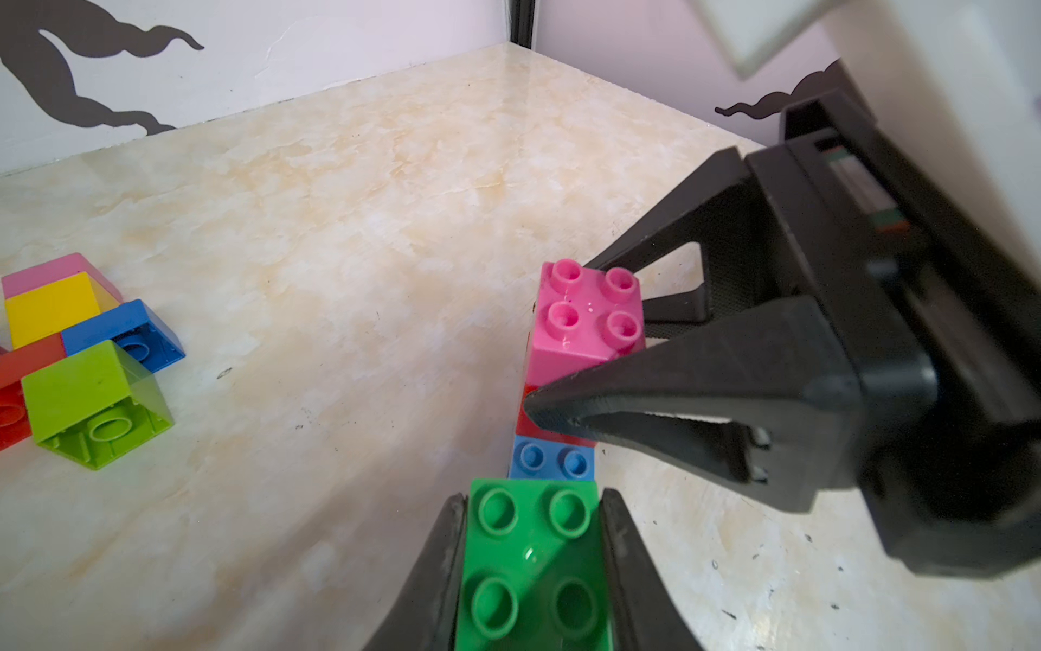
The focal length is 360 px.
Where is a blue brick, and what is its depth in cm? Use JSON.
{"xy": [544, 459], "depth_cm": 12.0}
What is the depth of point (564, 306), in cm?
10.4
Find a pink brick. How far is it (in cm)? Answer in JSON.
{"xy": [587, 329], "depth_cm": 10.4}
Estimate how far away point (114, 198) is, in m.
0.283
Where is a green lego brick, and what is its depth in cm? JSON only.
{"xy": [95, 405], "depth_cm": 15.8}
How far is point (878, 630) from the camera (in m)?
0.165
